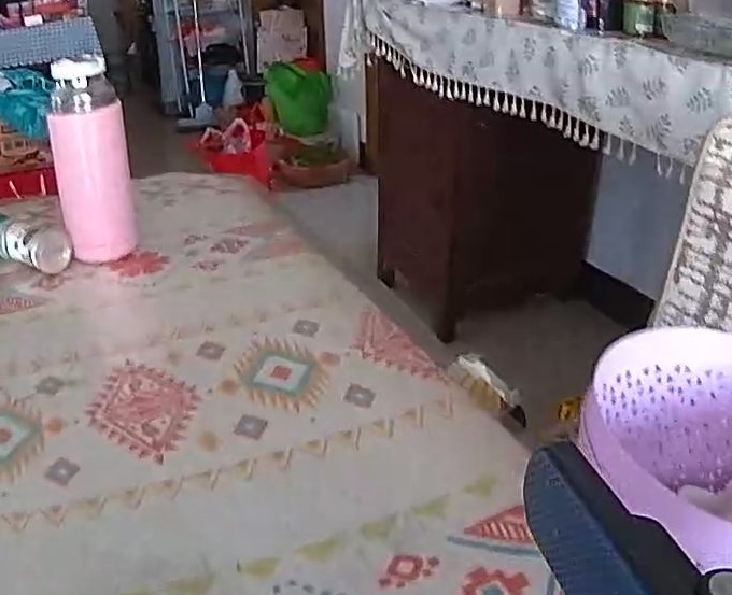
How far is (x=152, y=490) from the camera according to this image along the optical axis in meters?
0.34

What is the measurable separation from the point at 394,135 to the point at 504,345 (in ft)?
2.18

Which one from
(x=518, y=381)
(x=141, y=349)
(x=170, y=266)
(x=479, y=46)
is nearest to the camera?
(x=141, y=349)

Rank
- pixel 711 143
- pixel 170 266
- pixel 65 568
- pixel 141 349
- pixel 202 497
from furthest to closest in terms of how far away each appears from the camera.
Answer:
pixel 711 143
pixel 170 266
pixel 141 349
pixel 202 497
pixel 65 568

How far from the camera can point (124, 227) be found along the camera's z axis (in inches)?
22.67

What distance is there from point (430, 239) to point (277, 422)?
56.86 inches

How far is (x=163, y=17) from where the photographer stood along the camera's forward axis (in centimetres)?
380.0

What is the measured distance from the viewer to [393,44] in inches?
64.97

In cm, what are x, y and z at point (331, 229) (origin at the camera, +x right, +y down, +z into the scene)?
(-13.2, -25.8, 251.7)

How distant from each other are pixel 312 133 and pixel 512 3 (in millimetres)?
1850

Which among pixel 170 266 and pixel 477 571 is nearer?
pixel 477 571

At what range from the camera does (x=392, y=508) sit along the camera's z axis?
335mm

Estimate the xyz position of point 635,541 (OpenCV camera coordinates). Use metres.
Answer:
(0.039, 0.034, 0.084)

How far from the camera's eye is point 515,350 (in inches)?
72.11

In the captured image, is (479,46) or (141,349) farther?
(479,46)

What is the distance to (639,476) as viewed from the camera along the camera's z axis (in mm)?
312

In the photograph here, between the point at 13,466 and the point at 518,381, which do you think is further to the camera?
the point at 518,381

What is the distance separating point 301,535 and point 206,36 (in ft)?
13.22

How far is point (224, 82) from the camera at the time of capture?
3.90 metres

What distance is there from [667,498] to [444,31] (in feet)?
4.47

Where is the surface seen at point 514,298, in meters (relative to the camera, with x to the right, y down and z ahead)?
(0.443, 0.006, 1.943)

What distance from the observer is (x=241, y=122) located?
9.493ft

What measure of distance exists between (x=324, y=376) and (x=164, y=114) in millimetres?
4016
